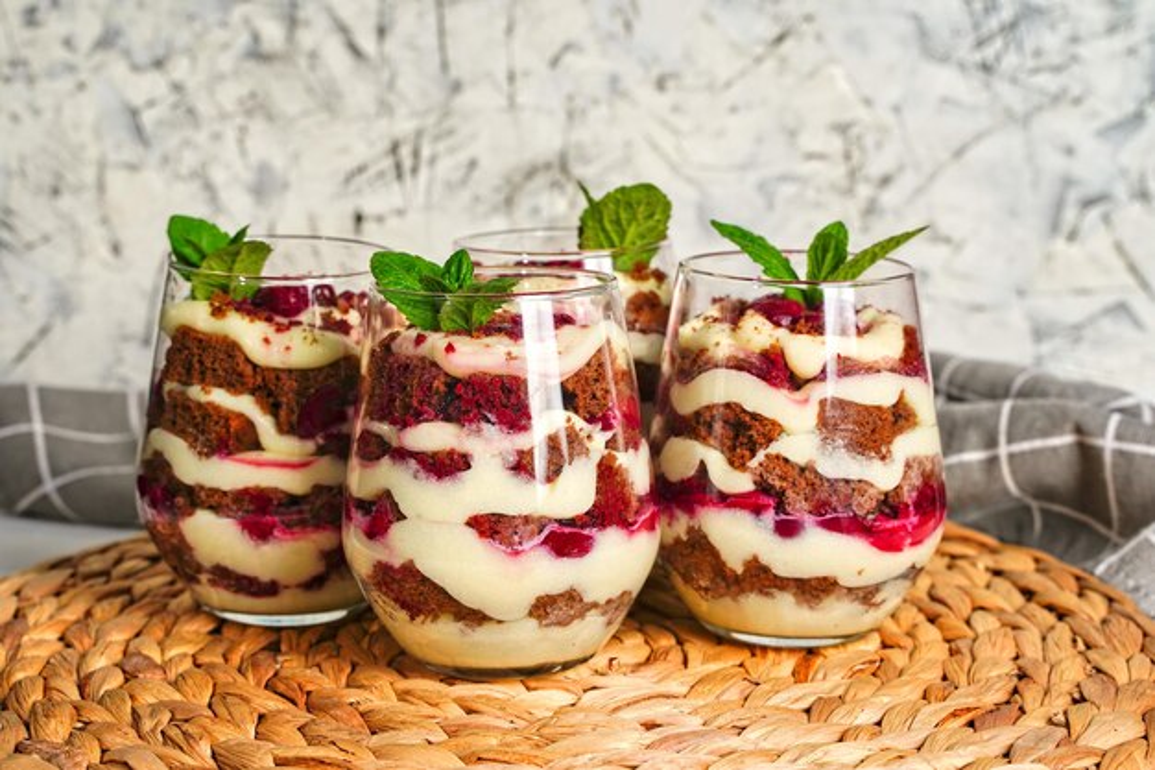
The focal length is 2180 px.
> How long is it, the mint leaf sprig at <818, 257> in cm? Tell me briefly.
The longest visible dimension of the mint leaf sprig at <818, 257> is 6.4 centimetres.
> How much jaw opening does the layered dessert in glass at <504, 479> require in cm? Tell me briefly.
The physical width of the layered dessert in glass at <504, 479> comes out to 8.5 centimetres.
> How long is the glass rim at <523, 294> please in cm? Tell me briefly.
The estimate for the length of the glass rim at <523, 294> is 7.1 centimetres.
